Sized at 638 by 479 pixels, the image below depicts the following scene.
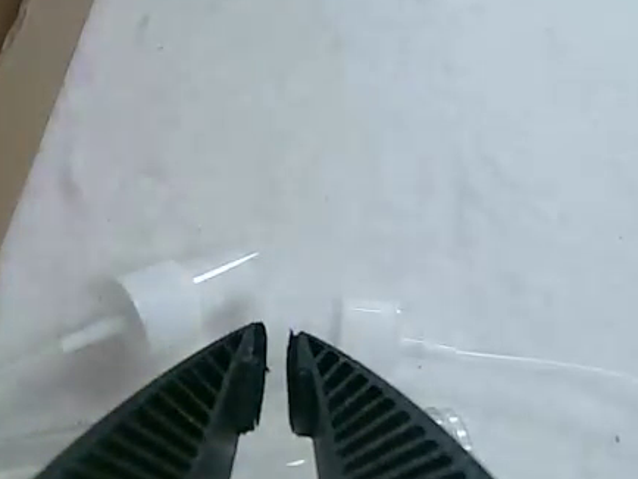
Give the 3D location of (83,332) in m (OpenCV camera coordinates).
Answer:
(-0.071, 0.028, 0.198)

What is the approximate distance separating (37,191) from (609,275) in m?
0.21

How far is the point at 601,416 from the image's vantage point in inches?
8.87

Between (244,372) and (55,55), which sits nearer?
(244,372)

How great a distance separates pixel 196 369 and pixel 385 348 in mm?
108

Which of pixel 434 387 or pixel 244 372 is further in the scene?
pixel 434 387

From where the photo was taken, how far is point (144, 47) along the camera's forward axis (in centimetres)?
26.9

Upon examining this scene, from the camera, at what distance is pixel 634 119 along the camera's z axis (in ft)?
0.99

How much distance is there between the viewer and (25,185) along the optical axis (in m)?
0.23

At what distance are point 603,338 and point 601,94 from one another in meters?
0.12

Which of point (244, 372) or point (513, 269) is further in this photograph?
point (513, 269)

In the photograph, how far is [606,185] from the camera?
27.7 centimetres

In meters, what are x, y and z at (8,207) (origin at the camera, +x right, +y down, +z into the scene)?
(-0.101, -0.010, 0.215)

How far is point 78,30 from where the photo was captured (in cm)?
26.3

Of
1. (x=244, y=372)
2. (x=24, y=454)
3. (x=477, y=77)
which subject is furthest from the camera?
(x=477, y=77)

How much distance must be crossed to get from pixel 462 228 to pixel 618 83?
0.12 meters

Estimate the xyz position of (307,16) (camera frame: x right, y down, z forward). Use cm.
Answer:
(-0.5, -9.7, 29.2)

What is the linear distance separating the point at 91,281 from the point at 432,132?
0.14 m

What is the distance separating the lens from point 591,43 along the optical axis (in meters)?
0.32

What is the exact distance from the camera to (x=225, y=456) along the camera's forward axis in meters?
0.11

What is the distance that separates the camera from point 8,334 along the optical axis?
204 mm

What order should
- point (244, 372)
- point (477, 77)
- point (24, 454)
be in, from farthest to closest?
point (477, 77) → point (24, 454) → point (244, 372)

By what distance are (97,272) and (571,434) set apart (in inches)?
6.51
